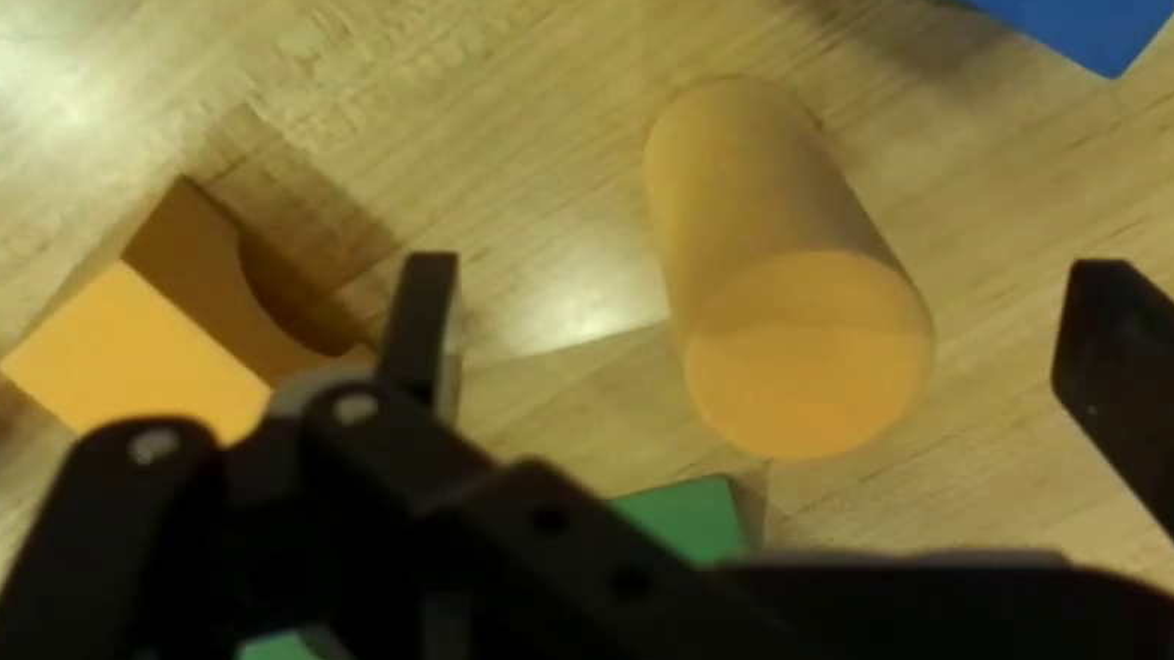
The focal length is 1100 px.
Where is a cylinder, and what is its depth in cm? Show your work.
Pixel: (801, 320)
Endpoints: (673, 329), (865, 211)
Span in the image = √((865 - 673)² + (329 - 211)²) = 225 px
Real span ≈ 3.6 cm
Distance from the camera = focal length × real span / span in the image = 1100 × 3.6 / 225 = 17.6 cm
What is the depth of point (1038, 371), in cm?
25.6
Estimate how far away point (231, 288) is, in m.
0.226
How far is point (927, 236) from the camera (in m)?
0.242
